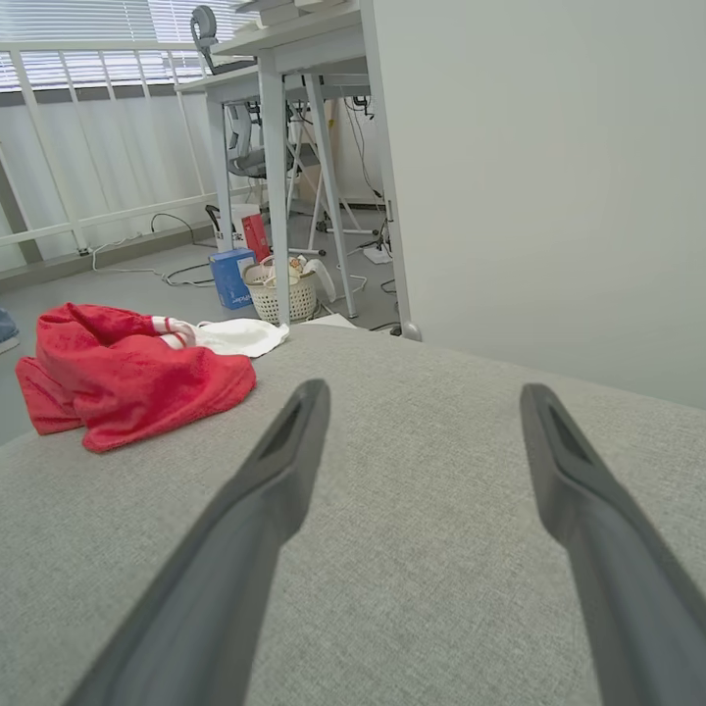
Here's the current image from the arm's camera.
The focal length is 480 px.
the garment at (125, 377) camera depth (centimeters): 34.4
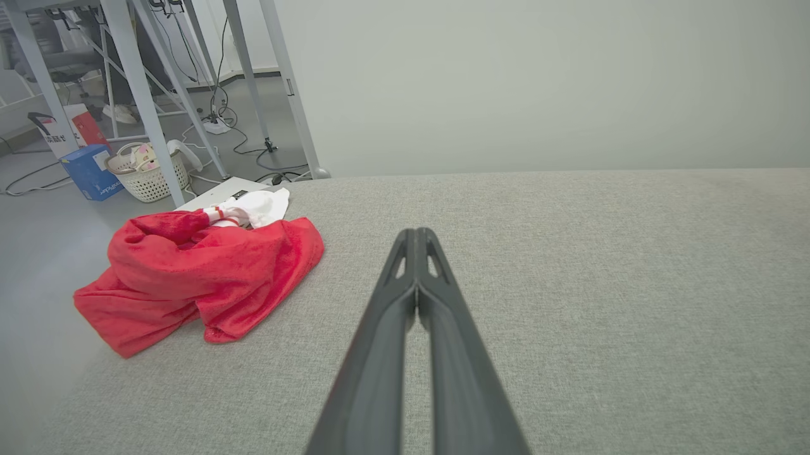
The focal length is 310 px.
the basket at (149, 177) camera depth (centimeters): 104.0
